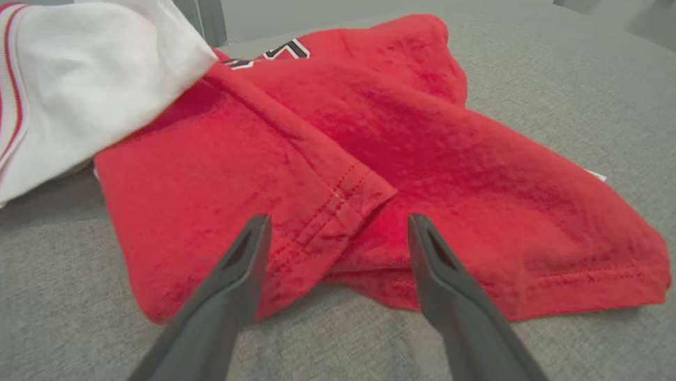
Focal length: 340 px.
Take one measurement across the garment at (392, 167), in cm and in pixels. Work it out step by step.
Real size: about 20.5 cm
Opposite edges: (97, 169), (580, 167)
Size in pixels = sqrt((580 - 97)^2 + (169 - 167)^2) = 483 px
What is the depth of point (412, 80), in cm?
18.8
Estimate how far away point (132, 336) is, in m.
0.13
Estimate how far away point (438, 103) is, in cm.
14.2
